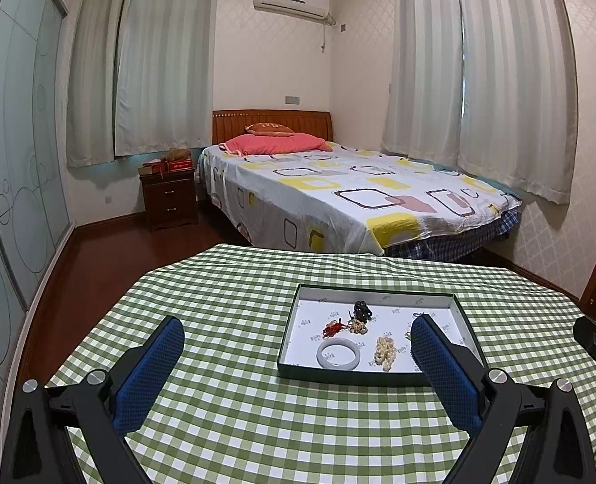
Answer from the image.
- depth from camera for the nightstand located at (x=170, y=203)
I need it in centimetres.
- The depth is 208.2 centimetres.
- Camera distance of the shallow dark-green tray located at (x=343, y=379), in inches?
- Looks like 13.9 inches.
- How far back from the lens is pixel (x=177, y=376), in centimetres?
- Pixel (x=177, y=376) sits about 35.7 centimetres away.
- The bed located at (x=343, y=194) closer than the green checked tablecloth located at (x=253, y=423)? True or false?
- false
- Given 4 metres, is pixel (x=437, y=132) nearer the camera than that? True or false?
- true
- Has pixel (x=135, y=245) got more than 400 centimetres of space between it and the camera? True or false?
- false
